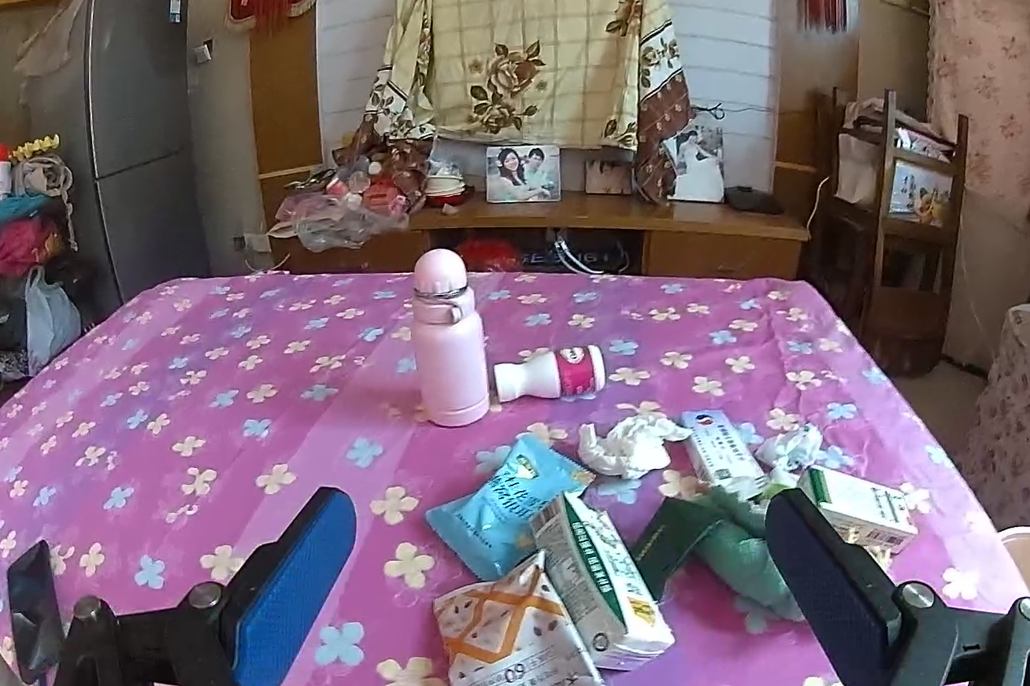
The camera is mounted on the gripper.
If a gradient fades the image to black at its top edge, which of the blue packet at pixel column 508, row 503 or the small yogurt bottle at pixel column 555, row 373 would be dimmed more?
a) the blue packet
b) the small yogurt bottle
Answer: b)
Cutting away the image from the top down, is the white snack wrapper gone before the pink flask?
a) no
b) yes
Answer: a)
